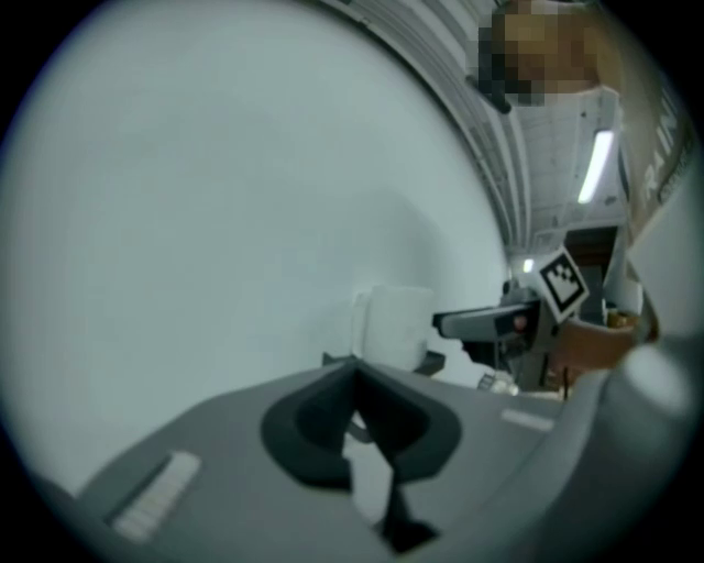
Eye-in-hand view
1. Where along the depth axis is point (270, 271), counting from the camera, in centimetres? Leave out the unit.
17.0
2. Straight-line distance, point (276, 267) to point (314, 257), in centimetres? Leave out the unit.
4.9
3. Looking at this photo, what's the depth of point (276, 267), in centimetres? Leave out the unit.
17.5
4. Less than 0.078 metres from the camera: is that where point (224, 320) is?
No
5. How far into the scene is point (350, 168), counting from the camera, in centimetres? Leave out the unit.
24.9
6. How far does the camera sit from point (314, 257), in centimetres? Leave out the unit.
20.4
